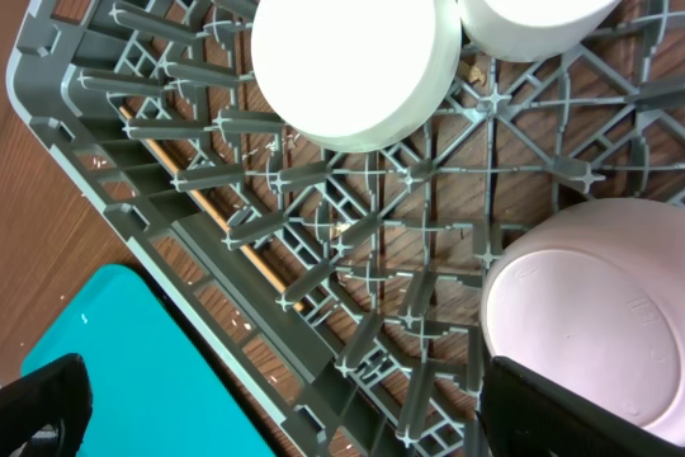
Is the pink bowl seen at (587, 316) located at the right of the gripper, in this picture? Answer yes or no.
yes
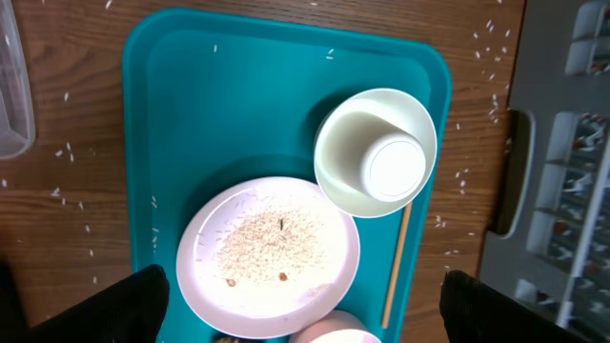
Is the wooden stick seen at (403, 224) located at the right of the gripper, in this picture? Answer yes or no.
yes
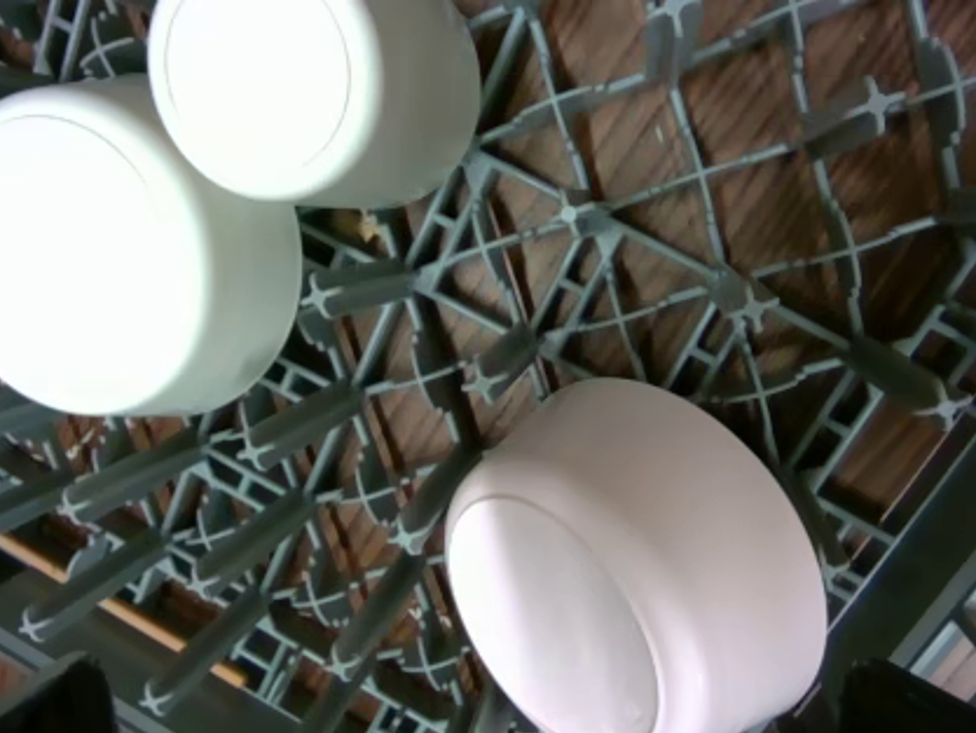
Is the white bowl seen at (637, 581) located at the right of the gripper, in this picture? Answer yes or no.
yes
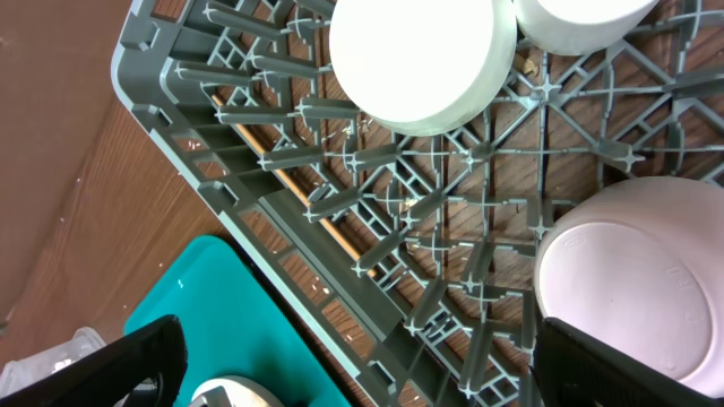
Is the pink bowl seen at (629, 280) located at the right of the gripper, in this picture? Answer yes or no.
yes
